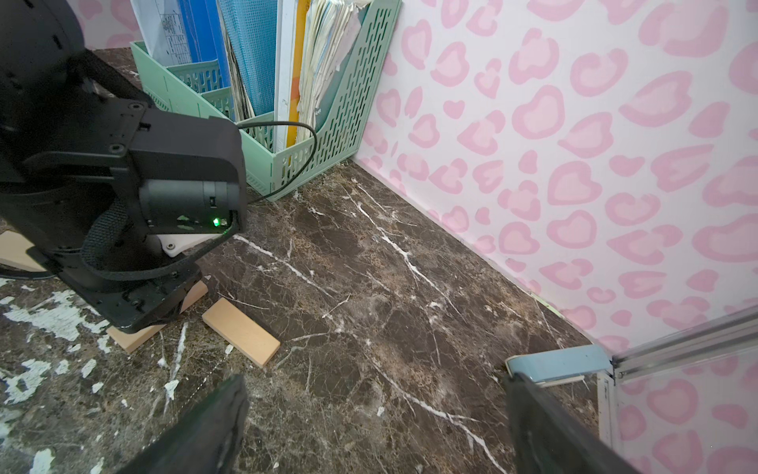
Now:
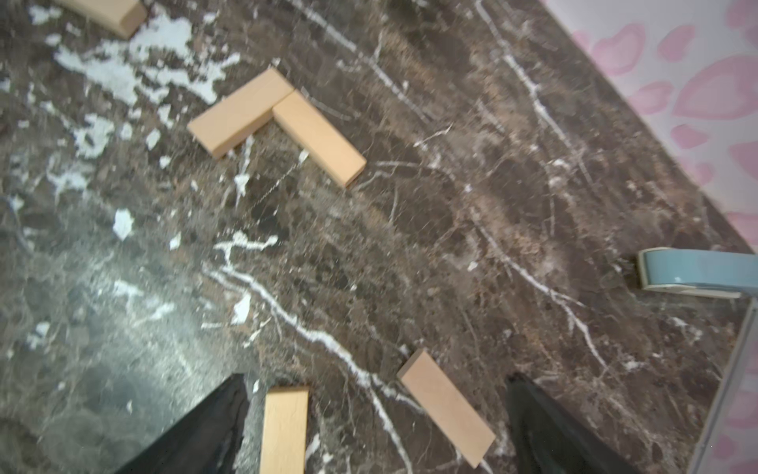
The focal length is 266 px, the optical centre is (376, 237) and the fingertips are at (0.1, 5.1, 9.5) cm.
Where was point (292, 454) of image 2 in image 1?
out of view
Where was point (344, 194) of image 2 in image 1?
[265, 375]
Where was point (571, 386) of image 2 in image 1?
out of view
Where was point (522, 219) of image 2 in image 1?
[414, 356]
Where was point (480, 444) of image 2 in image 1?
out of view
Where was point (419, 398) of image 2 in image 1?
out of view
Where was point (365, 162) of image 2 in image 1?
[280, 342]
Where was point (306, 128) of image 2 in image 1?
[229, 326]
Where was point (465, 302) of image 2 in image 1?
[379, 448]
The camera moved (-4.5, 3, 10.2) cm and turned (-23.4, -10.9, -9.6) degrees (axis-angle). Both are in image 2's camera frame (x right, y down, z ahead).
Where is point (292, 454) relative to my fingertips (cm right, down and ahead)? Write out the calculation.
Match in image 1: out of view, so can't triangulate
Depth ~ 18.7 cm
Right of the camera ~ -5.9 cm
Down from the camera ~ 14.3 cm
From the fingertips = (right, down, depth) - fingertips = (-5.9, 14.3, 18.7) - (0.1, 5.1, 9.5) = (-6.0, 9.2, 9.2) cm
Between the fingers? no
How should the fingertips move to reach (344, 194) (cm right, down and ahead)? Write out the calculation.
Match in image 1: (265, 375)
Lens distortion: small, but non-square pixels can throw off triangulation
Depth ~ 24.7 cm
Right of the camera ~ -3.0 cm
Down from the camera ~ -3.8 cm
From the fingertips = (right, down, depth) - fingertips = (-3.0, -3.8, 24.7) - (0.1, 5.1, 9.5) = (-3.1, -8.9, 15.2) cm
Between the fingers? no
